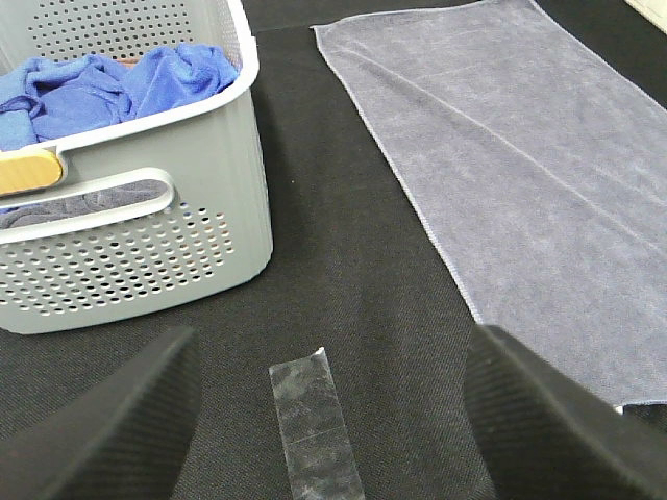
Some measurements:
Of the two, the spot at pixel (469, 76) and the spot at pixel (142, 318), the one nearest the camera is the spot at pixel (142, 318).
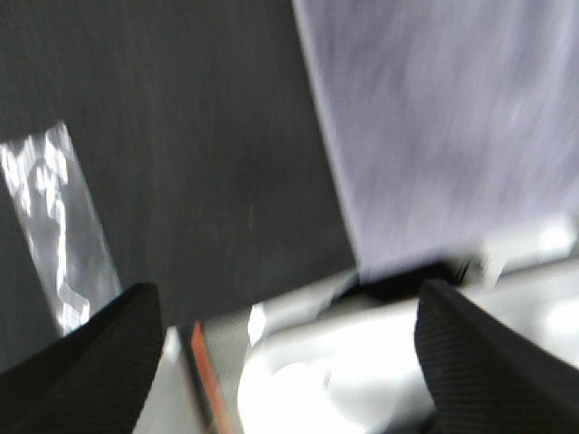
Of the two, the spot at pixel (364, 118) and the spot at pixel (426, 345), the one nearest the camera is the spot at pixel (426, 345).
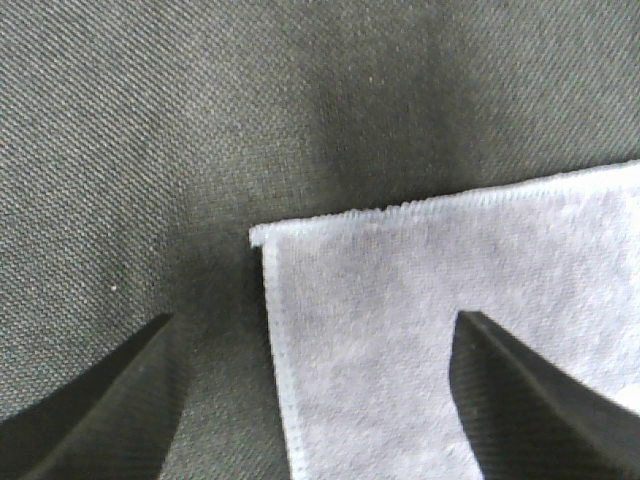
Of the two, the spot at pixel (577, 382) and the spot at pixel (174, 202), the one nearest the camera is the spot at pixel (577, 382).
